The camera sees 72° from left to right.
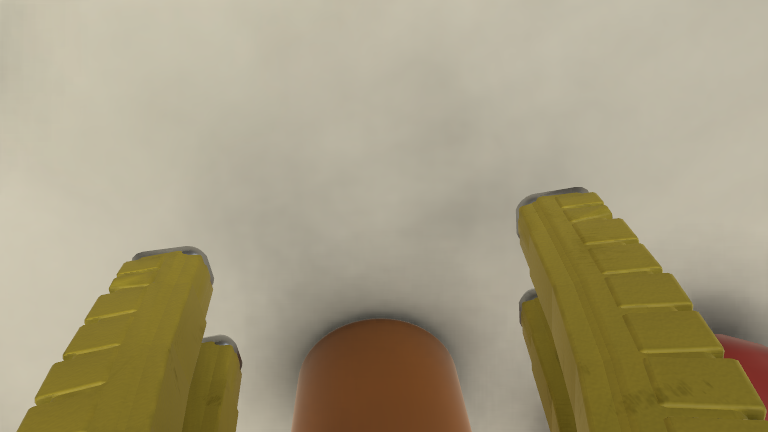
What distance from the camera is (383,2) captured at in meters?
0.169

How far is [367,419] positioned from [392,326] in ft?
0.162

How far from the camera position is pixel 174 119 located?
18.2cm

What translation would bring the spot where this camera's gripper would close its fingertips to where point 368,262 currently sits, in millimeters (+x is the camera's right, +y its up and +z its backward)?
(-3, 3, -65)

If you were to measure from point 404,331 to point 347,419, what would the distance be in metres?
0.050

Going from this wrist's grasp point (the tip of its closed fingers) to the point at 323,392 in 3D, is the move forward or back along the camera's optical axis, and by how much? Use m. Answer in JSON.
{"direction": "forward", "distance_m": 0.043}

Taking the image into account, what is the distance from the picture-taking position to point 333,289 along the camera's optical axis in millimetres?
215

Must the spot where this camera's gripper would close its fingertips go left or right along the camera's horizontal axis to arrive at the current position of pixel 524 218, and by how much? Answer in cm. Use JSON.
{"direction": "right", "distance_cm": 3.8}

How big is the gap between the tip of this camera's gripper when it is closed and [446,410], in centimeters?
6.4

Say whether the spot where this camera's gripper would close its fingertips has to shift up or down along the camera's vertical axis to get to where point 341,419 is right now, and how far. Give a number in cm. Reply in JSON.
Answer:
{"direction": "down", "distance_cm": 4.5}

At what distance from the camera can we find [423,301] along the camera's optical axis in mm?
220

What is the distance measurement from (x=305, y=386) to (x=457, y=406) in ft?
0.192

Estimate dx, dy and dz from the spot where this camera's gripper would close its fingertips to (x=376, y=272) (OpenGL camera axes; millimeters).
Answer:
(0, -1, -67)

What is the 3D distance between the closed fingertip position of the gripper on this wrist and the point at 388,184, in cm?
6.2

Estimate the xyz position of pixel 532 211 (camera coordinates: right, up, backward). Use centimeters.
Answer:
(3.7, 0.1, -13.0)

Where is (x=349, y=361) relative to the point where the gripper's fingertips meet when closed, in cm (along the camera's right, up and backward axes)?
(-0.9, -3.2, -5.1)

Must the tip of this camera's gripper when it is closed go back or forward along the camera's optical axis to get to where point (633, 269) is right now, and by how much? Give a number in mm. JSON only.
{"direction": "back", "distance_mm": 45}

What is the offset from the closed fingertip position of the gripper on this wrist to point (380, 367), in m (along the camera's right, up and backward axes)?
(0.002, -0.033, -0.045)

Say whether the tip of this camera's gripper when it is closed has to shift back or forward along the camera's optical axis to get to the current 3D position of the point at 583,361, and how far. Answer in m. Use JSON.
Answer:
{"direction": "back", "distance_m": 0.062}

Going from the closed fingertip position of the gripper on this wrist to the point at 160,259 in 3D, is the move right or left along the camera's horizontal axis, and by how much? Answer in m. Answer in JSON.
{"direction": "left", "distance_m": 0.053}
